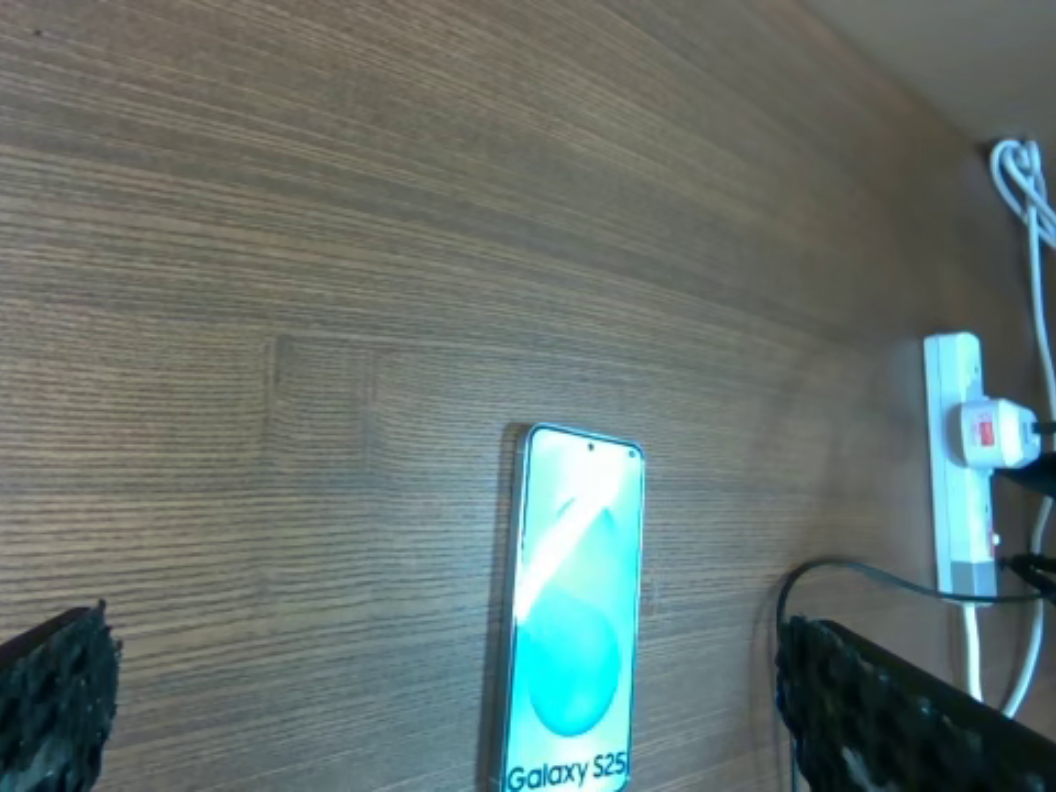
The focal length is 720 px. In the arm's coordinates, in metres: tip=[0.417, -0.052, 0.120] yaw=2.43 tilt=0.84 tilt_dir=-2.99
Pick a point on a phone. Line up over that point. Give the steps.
Phone: pixel (579, 482)
Going straight down, the gripper lands at: (178, 572)
Offset right in the picture ≈ 0.154 m
Offset up in the picture ≈ 0.030 m
Picture right, in the arm's axes = (cos(yaw), sin(yaw)) = (cos(2.43), sin(2.43)) = (-0.757, 0.653)
Picture up, in the arm's axes = (-sin(yaw), cos(yaw)) = (-0.653, -0.757)
Move = offset right × picture right + offset up × picture up = 0.154 × (-0.757, 0.653) + 0.030 × (-0.653, -0.757) = (-0.136, 0.078) m
Goal = tip + move = (0.417, -0.052) + (-0.136, 0.078) = (0.281, 0.026) m
Distance to move = √((-0.136)² + 0.078²) = 0.157 m
Lined up before moving (within 0.02 m)? 0.157 ≥ 0.02, so no
